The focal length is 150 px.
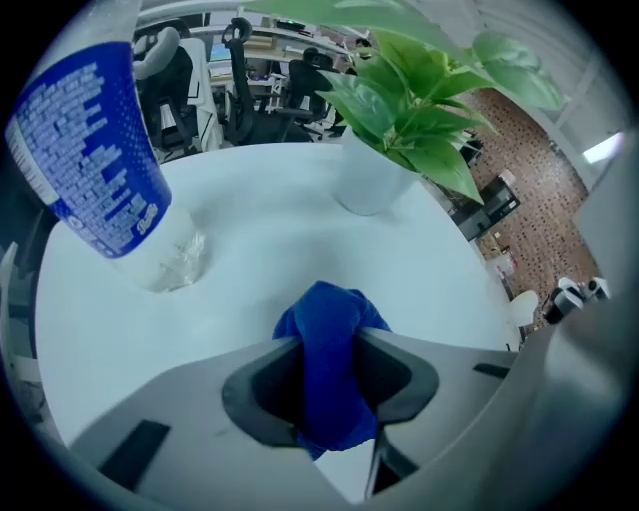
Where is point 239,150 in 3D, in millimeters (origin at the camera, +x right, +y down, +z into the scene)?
(-131, -171, 200)

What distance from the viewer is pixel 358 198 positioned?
0.177 m

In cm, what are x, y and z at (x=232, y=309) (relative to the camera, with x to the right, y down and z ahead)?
(-7.0, 4.4, 10.9)

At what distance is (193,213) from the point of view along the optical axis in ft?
0.433

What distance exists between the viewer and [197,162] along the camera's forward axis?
0.166 m

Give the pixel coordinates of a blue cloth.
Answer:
[330,338]

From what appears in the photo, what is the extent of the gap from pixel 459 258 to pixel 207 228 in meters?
0.411

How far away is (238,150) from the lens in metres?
0.200

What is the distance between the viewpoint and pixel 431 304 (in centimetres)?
16.7

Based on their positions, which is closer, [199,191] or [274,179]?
[199,191]

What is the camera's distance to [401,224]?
222 millimetres

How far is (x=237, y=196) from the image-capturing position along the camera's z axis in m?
0.158

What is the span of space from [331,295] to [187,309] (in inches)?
4.57

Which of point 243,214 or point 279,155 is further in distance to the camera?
point 279,155

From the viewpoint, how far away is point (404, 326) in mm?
143

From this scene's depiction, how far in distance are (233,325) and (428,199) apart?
43.9cm

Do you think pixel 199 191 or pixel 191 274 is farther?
pixel 199 191

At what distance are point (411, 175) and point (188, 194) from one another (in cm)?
25.2
